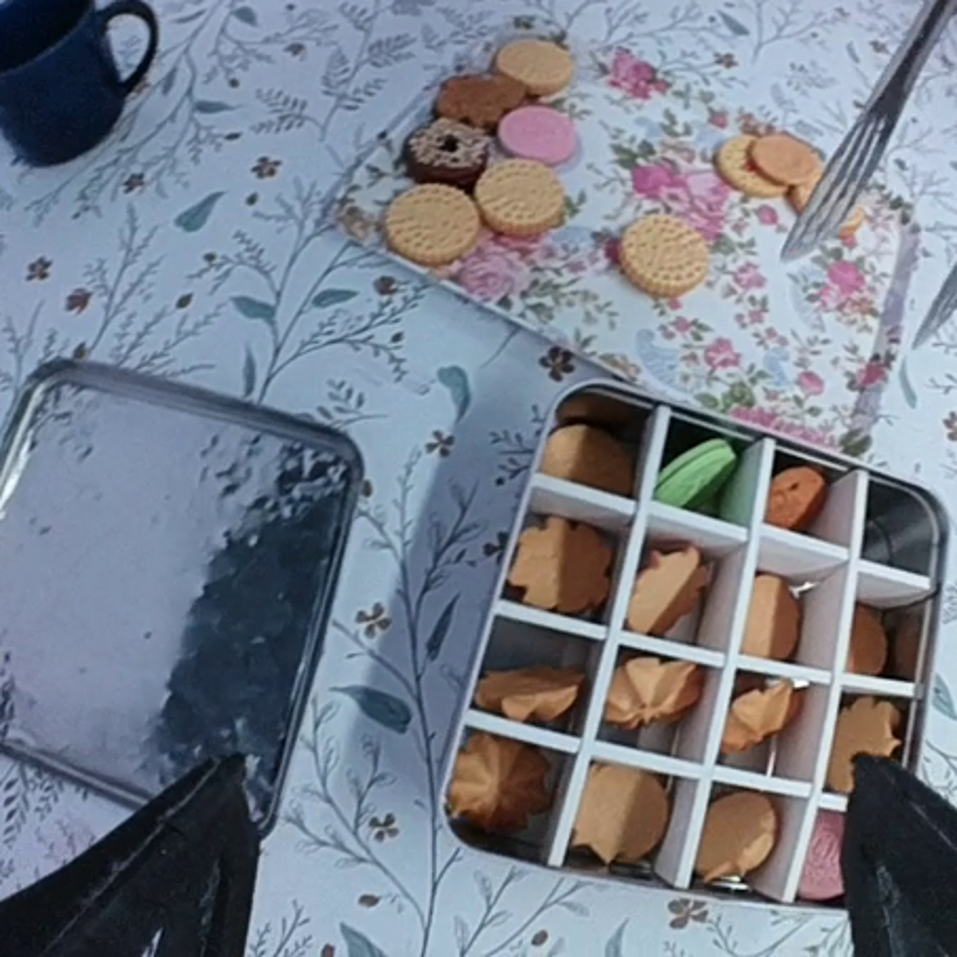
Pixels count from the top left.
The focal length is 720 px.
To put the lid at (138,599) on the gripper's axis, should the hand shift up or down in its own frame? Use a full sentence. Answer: In the gripper's own frame, pointing straight at the lid at (138,599) requires the gripper to move down.
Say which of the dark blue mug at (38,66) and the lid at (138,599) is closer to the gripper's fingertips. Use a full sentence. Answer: Of the dark blue mug at (38,66) and the lid at (138,599), the fingers are closer to the lid.
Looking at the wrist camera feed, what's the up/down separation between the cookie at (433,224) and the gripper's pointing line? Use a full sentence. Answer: On the wrist cam picture, the cookie at (433,224) is away from where the fingers aim, vertically, by 0.037 m up.
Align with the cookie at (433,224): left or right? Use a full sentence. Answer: To line up with the cookie at (433,224), the gripper must shift left.
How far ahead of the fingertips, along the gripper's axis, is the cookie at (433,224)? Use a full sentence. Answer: Ignoring sideways offset, the cookie at (433,224) is ahead of the fingertips along the gripper's axis by 0.294 m.
